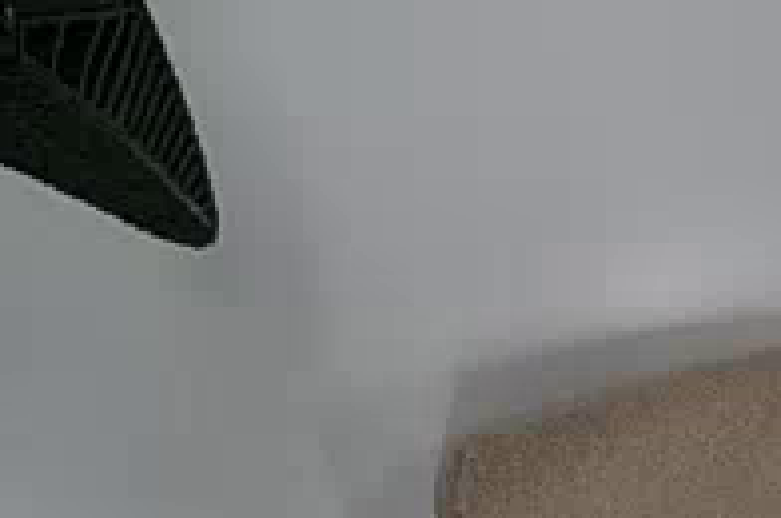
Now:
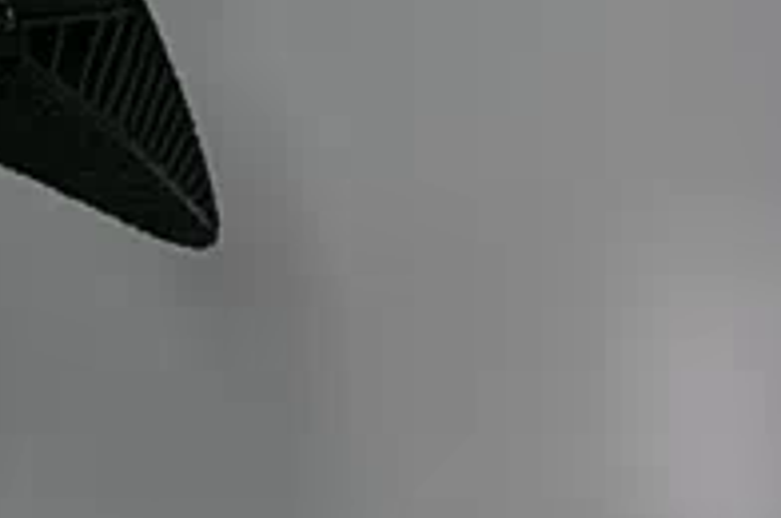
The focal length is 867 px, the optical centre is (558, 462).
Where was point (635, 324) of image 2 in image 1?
[515, 341]
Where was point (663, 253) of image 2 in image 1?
[541, 267]
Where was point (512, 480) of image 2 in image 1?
[389, 503]
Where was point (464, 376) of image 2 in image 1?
[328, 399]
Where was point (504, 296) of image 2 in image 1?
[367, 316]
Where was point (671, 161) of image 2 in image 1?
[544, 172]
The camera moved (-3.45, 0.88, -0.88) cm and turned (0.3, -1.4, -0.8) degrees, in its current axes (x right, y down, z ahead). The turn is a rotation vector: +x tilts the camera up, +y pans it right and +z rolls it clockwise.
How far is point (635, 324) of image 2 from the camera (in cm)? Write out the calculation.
In image 1: (515, 341)
Lens distortion: small
Without the rotation = (515, 341) rotated by (-0.3, 1.4, 0.8) degrees = (538, 345)
Shift in x = 538 − 635 = -97 px
Pixels from centre = 538 − 558 = -20 px
Depth = (focal length × move right − pixels from centre × move ahead) / shift = (867 × (-3.45) − (-20) × (-0.88)) / (-97) = (-2991.15 − 17.6) / (-97) = -3008.75 / (-97) = 31.0 cm
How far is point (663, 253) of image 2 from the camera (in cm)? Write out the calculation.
In image 1: (541, 267)
Lens distortion: small
Without the rotation = (541, 267) rotated by (-0.3, 1.4, 0.8) degrees = (565, 272)
Shift in x = 565 − 663 = -98 px
Pixels from centre = 565 − 558 = 7 px
Depth = (focal length × move right − pixels from centre × move ahead) / shift = (867 × (-3.45) − 7 × (-0.88)) / (-98) = (-2991.15 − (-6.16)) / (-98) = -2984.99 / (-98) = 30.5 cm
